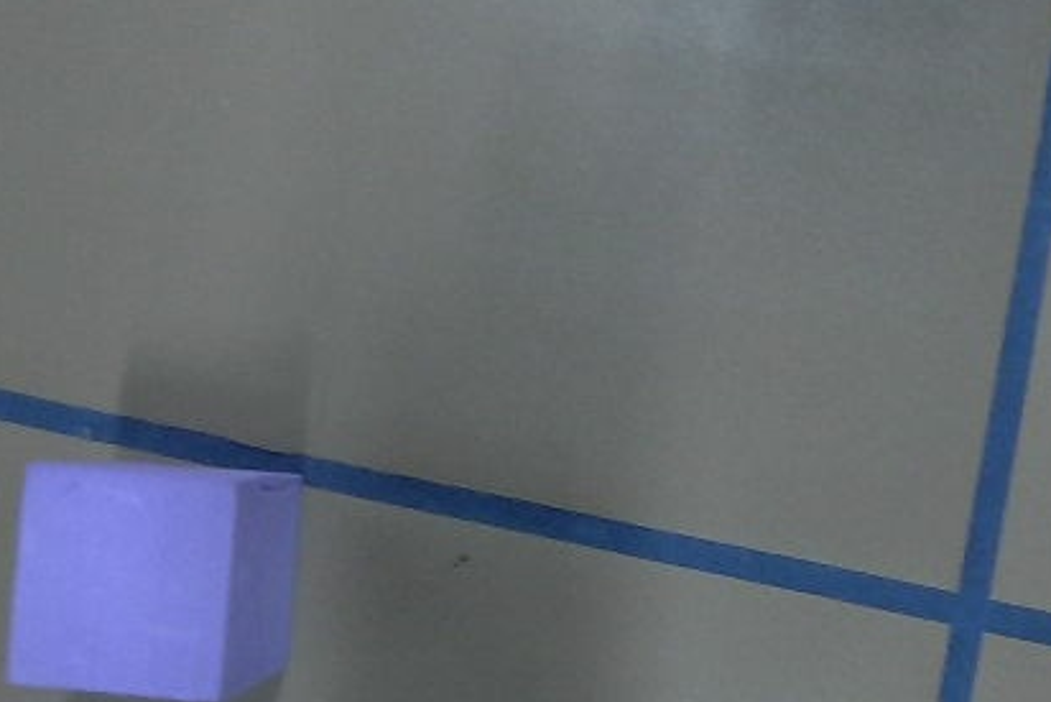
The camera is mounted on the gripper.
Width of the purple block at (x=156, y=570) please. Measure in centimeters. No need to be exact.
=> About 8cm.
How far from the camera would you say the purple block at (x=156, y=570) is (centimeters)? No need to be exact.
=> Approximately 31cm.
